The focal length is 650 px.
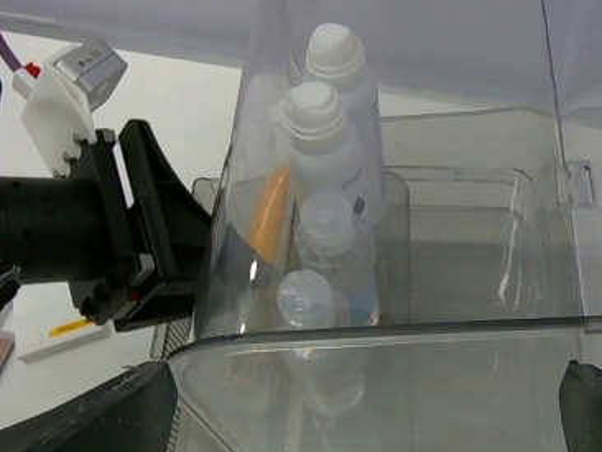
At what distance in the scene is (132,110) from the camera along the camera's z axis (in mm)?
735

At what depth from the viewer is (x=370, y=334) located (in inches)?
7.54

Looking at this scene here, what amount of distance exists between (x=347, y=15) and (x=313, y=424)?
0.760 feet

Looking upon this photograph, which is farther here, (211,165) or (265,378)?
(211,165)

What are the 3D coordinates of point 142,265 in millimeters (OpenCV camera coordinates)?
(-79, 20, 332)

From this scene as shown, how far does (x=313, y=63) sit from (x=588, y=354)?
0.221 metres

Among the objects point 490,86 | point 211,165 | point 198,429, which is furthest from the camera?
point 211,165

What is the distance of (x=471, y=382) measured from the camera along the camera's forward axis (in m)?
0.218

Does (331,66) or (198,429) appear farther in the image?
(198,429)

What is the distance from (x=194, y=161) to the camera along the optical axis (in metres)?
0.677

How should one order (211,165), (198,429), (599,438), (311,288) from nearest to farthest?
(599,438), (311,288), (198,429), (211,165)

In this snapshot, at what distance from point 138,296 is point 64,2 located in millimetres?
593

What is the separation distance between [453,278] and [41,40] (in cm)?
60.2

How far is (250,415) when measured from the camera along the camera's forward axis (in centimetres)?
25.9

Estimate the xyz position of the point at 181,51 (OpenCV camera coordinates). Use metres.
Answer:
(-0.135, -0.199, 0.782)

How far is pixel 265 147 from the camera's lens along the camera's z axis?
1.152ft

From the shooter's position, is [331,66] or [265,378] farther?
[331,66]

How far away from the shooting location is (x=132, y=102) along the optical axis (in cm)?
74.2

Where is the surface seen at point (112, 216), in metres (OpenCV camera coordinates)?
(-0.094, -0.004, 0.337)

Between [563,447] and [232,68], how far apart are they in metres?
0.579

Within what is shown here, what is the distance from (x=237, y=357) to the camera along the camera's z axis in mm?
212

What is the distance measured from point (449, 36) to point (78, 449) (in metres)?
0.330

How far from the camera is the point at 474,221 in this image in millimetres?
491
